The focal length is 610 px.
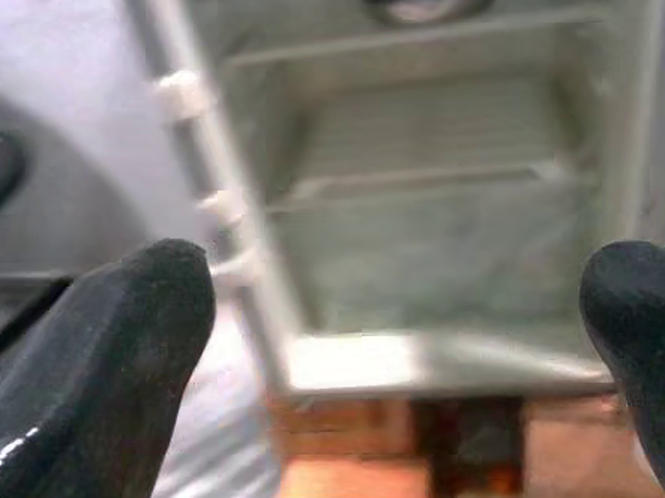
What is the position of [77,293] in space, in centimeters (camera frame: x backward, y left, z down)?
(-7.4, 3.0, 0.5)

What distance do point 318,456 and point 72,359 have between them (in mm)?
889

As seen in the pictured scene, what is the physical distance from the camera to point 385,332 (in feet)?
2.74

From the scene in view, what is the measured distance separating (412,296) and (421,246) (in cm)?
8.2

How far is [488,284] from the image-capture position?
0.77 metres

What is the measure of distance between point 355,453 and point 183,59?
0.60 meters

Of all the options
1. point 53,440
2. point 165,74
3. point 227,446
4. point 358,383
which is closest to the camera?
point 53,440

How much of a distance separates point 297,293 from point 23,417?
74.6 cm

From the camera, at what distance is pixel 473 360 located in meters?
0.77

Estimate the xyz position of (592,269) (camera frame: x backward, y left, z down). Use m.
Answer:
(-0.096, -0.042, 0.003)

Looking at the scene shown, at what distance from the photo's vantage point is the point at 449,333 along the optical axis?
811 mm

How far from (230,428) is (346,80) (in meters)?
0.62

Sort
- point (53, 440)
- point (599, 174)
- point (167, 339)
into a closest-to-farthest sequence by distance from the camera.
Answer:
1. point (53, 440)
2. point (167, 339)
3. point (599, 174)

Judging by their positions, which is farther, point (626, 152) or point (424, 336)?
point (424, 336)

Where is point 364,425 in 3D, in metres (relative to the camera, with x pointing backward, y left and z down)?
(-0.850, -0.044, 0.246)

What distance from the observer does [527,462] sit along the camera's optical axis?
0.71 metres

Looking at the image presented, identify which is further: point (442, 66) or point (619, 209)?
point (442, 66)

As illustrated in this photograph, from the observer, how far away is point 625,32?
520 millimetres

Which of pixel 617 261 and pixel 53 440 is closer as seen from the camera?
pixel 53 440

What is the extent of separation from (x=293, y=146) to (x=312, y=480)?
478 mm

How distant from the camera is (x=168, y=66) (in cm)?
54.5

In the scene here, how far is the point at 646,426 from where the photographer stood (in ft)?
0.27

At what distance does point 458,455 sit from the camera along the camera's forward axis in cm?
92.9
